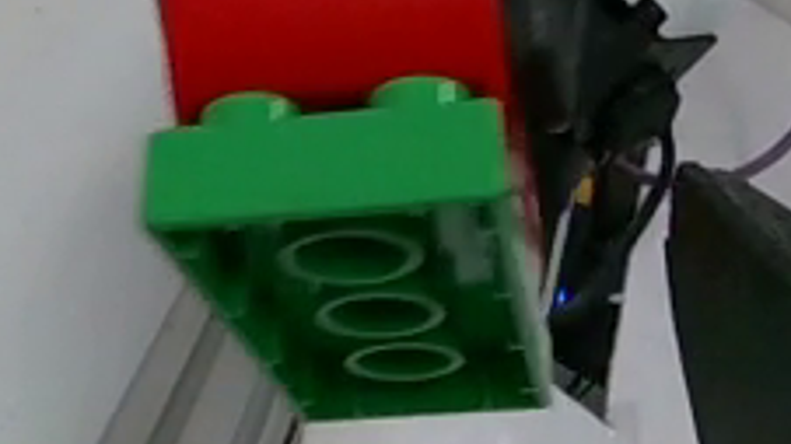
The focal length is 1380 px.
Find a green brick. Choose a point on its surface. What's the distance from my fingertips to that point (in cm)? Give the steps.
Where the fingertips would meet: pixel (300, 187), depth ≈ 14.9 cm
Green brick: pixel (323, 274), depth ≈ 12.9 cm
Ahead = object depth − fingertip depth = 12.9 − 14.9 = -2.0 cm
Right of the fingertips ≈ 0.3 cm
Down from the fingertips ≈ 0.6 cm
Total distance = √(ahead² + right² + down²) = √((-2.0)² + 0.3² + 0.6²) = 2.1 cm
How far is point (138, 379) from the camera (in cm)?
51.9
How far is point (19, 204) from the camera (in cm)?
55.0
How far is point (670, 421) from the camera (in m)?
0.631
